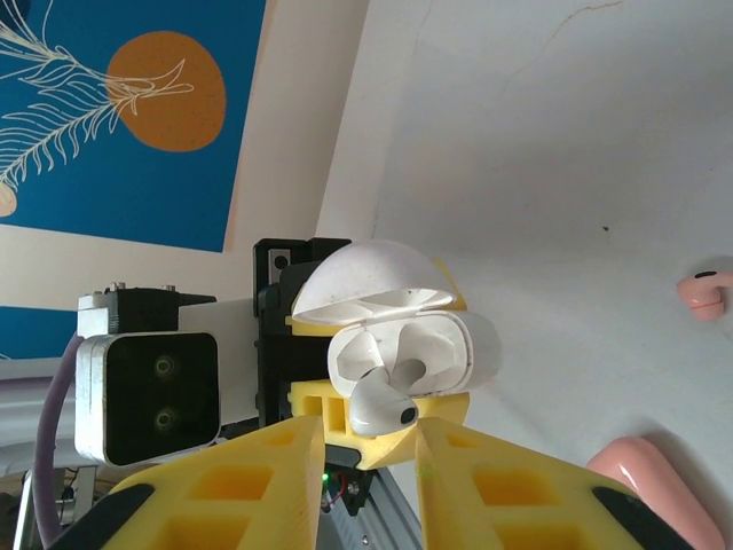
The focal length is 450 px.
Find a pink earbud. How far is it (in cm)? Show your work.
Position in the image: (699, 291)
Opposite edges: (704, 272), (704, 320)
Apparent size = 320 - 272 = 48 px
Physical size ≈ 2.2 cm
Distance = focal length · physical size / apparent size = 450 · 2.2 / 48 = 20.6 cm
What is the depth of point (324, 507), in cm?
55.4
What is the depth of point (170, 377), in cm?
15.3
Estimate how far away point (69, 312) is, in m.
0.68
